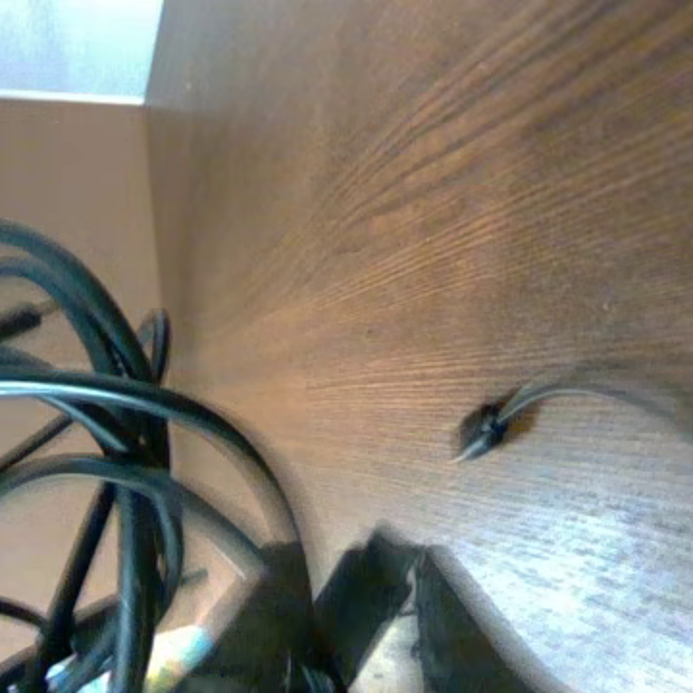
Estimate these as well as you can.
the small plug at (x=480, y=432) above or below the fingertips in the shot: Above
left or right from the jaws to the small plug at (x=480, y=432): Right
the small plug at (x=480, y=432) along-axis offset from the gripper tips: 12 cm
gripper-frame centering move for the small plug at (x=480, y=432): 4 cm to the right, 5 cm down
